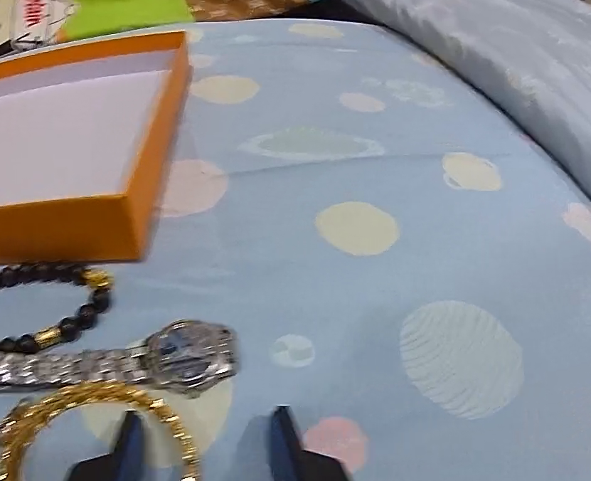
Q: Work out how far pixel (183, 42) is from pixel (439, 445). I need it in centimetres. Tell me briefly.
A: Roughly 27.6 cm in a straight line.
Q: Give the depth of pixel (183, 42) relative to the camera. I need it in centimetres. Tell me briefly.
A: I'd estimate 27.4 cm.
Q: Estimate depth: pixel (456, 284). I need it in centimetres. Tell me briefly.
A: The depth is 16.7 cm.
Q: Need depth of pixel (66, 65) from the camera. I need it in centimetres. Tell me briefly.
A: The depth is 29.0 cm.
